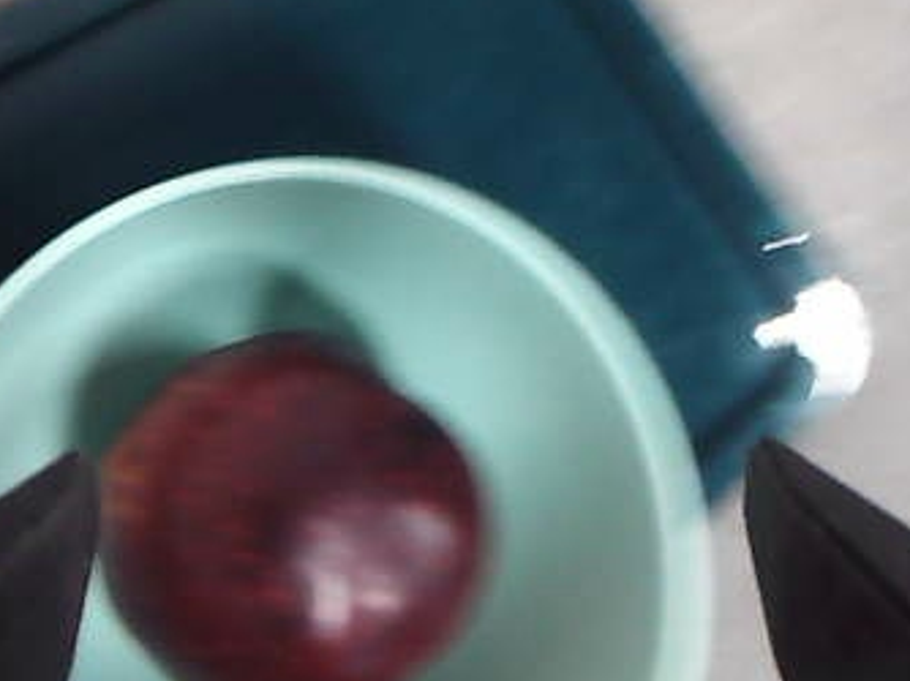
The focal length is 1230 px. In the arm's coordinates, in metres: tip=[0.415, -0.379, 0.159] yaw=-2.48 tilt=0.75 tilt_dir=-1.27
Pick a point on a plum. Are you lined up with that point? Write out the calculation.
Plum: at (292, 524)
Spot straight below the gripper: (306, 524)
Gap right in the image: about -0.002 m
Gap up in the image: about 0.000 m
Image right, in the arm's axes = (cos(yaw), sin(yaw)) = (cos(-2.48), sin(-2.48)) = (-0.789, -0.614)
Image up, in the arm's axes = (-sin(yaw), cos(yaw)) = (0.614, -0.789)
Move = gap right * image right + gap up * image up = -0.002 * (-0.789, -0.614) + 0.000 * (0.614, -0.789) = (0.002, 0.001) m
Goal = tip + move = (0.415, -0.379) + (0.002, 0.001) = (0.417, -0.378) m
Distance to move = sqrt(0.002^2 + 0.001^2) = 0.002 m
Lined up (within 0.02 m)? 0.002 < 0.02, so yes
